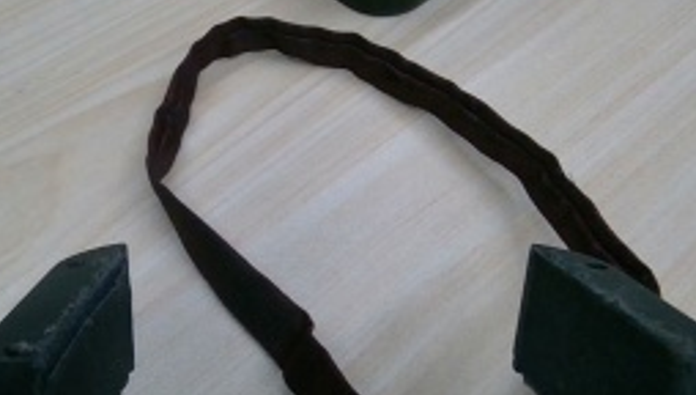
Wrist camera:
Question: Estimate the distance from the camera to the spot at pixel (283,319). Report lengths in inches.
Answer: 5.9 inches

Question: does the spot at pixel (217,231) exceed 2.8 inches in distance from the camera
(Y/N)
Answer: Y

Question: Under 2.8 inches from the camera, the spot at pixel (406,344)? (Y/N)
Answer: N

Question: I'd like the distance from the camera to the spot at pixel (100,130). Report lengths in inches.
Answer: 7.3 inches

